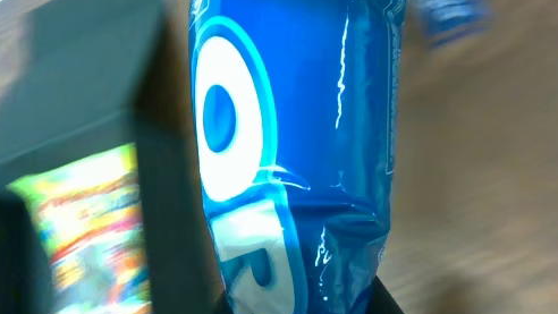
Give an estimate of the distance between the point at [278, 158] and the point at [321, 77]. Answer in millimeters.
16mm.

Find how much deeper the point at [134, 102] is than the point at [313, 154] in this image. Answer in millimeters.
232mm.

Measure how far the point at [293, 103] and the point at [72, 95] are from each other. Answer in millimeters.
336mm.

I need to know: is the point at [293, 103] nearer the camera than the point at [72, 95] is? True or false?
True.

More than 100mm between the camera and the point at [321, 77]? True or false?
False.

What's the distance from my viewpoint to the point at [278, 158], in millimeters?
62mm.

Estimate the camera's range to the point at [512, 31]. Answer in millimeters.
265mm.

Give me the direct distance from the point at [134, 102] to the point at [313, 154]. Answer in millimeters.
264mm.

